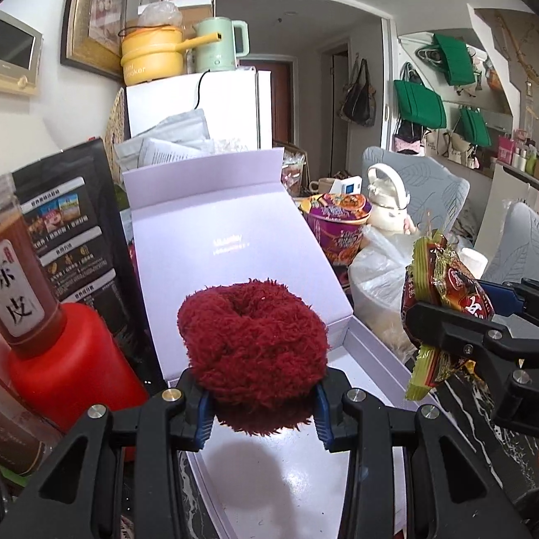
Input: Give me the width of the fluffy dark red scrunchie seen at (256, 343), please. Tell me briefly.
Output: Maybe 2.0 inches.
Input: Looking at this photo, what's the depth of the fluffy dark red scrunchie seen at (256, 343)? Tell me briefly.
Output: 3.2 inches, roughly.
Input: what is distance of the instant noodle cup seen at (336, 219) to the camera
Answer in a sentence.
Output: Its depth is about 16.0 inches.
